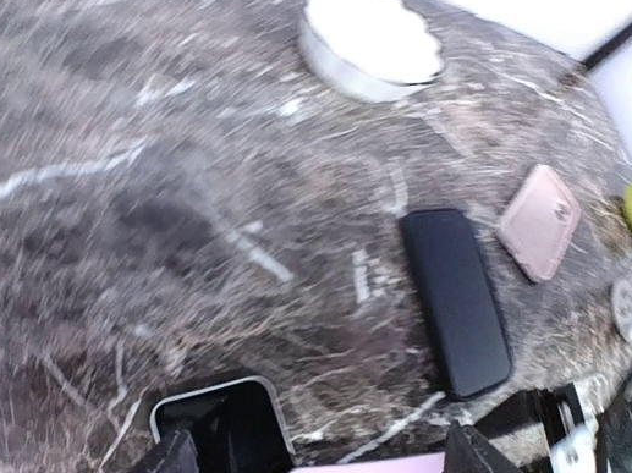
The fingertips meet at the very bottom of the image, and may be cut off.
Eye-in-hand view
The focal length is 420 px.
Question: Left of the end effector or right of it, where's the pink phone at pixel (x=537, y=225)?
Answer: right

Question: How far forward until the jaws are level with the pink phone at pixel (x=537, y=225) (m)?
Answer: roughly 0.305 m

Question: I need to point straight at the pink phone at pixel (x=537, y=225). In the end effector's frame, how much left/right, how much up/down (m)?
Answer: right by 0.233 m; down by 0.070 m

